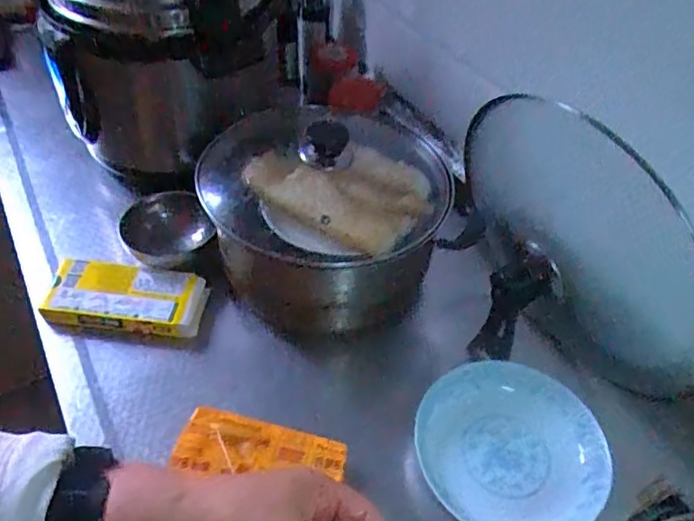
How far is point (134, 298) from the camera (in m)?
0.621
